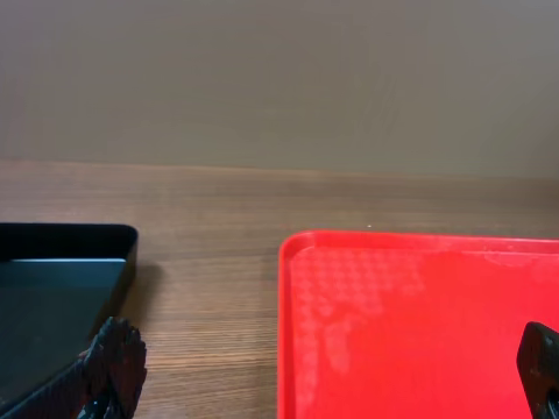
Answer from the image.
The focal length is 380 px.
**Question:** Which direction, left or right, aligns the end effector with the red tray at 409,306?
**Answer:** right

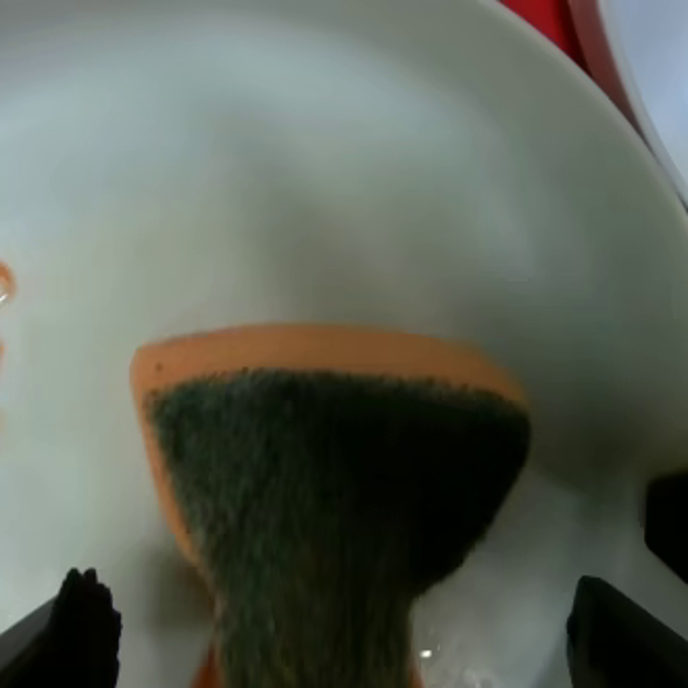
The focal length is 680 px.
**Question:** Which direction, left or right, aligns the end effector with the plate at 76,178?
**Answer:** left

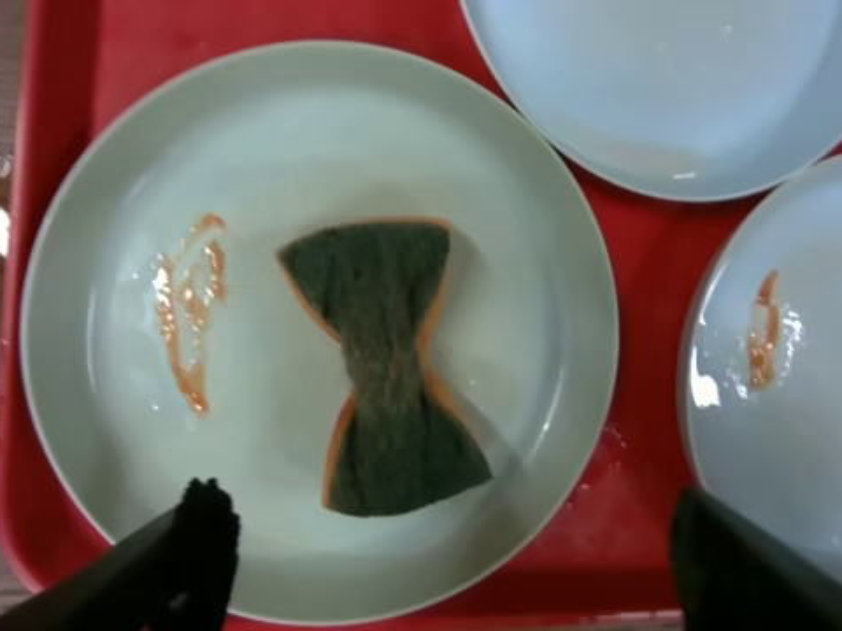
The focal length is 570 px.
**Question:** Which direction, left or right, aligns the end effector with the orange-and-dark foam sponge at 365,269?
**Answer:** left

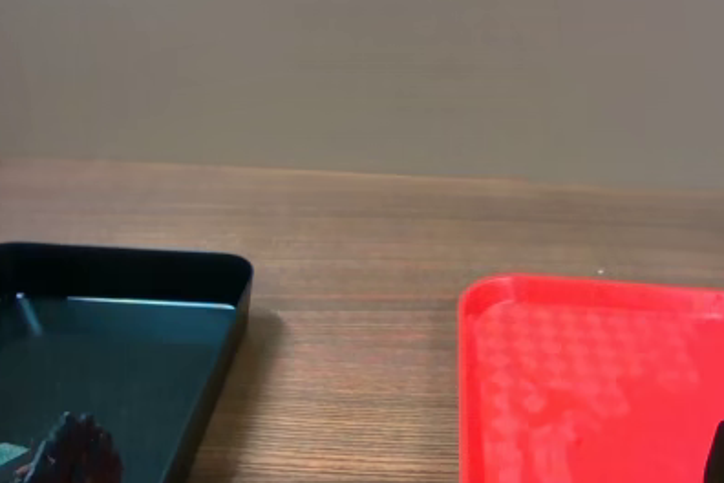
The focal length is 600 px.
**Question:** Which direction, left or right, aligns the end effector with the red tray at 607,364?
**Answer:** right

